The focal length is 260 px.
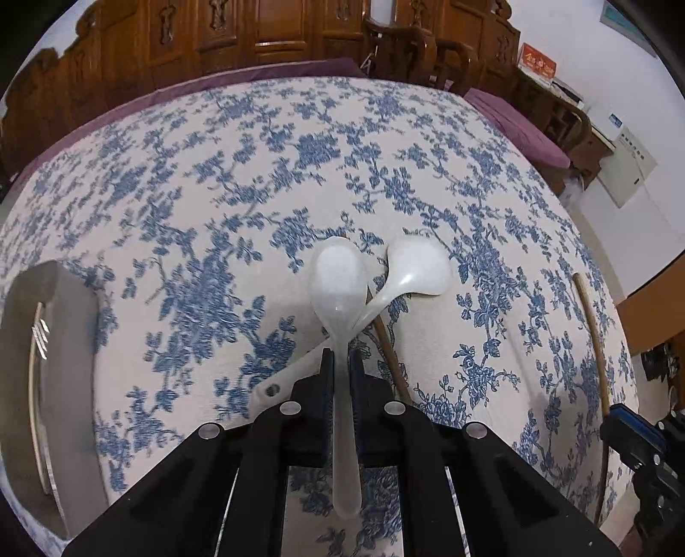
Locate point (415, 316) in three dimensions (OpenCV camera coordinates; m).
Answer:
(0.050, 0.017, 0.176)

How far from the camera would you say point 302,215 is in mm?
205

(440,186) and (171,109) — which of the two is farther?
(171,109)

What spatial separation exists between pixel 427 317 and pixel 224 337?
0.450 ft

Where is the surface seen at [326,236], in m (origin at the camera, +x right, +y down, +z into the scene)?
(-0.012, -0.042, 0.198)

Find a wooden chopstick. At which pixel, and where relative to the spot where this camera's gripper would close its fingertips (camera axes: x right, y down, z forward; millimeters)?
(388, 343), offset (29, -2, 32)

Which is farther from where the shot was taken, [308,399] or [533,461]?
[533,461]

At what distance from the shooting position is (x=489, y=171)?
0.281 m

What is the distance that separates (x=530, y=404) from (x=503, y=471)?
0.151 meters

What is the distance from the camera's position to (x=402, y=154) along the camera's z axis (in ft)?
0.867

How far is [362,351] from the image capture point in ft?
0.529

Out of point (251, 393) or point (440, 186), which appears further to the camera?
point (440, 186)

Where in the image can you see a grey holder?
(56, 343)

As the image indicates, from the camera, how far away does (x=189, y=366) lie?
0.143 meters

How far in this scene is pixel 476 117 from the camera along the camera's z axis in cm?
37.8

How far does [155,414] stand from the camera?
124 millimetres

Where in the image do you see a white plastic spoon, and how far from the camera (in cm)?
(338, 274), 13.5 cm

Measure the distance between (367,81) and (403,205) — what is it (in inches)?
14.27

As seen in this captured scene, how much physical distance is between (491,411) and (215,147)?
0.363 meters

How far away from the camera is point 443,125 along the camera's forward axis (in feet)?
1.068
